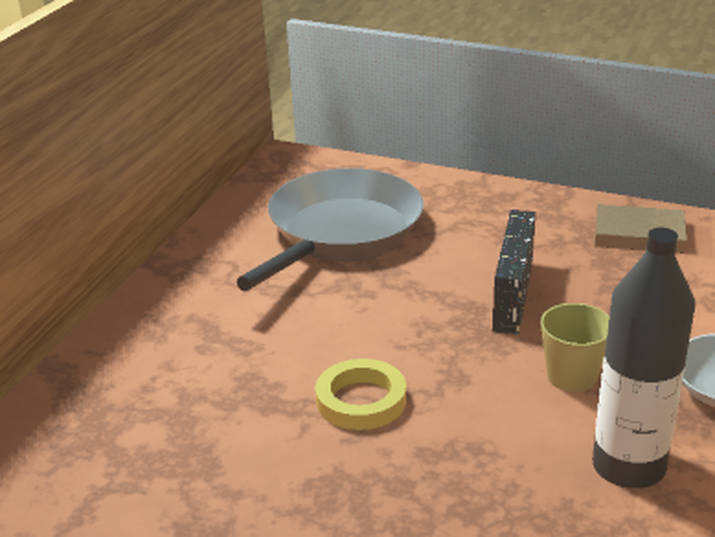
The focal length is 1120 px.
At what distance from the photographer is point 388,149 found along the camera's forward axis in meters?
2.128

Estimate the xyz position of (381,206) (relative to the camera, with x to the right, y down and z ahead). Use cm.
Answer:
(3.9, -9.9, 181.6)

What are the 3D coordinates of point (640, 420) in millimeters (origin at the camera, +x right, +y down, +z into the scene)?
(309, 165, 1195)

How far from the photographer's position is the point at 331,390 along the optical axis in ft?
4.609

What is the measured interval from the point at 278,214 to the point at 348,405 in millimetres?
485

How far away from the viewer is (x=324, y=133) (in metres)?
2.165

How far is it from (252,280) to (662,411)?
1.949 ft

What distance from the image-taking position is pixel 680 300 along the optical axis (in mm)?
1128

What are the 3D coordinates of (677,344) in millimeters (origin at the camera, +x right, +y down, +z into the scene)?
(335, 79, 1146)

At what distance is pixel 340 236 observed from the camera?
174.1cm

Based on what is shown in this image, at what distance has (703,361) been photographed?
1.426 meters

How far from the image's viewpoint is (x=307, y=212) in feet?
5.929

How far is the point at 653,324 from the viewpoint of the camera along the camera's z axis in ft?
3.697

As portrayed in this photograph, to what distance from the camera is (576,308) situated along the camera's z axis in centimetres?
142.2
